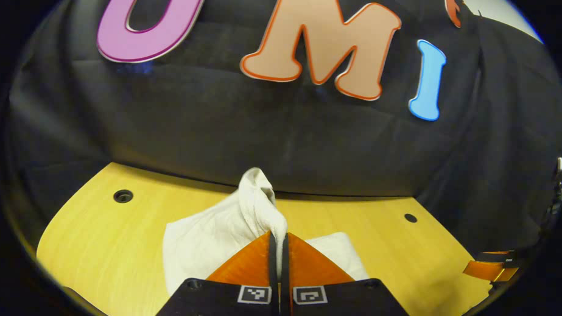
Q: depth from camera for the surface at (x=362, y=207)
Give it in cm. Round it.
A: about 55cm
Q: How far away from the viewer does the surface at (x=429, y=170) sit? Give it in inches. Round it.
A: about 22in
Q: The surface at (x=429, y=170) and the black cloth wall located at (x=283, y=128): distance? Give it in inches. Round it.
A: about 23in
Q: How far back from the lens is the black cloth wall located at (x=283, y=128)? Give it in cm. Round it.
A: about 40cm
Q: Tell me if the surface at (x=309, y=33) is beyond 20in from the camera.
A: nope
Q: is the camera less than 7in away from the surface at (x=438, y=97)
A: nope
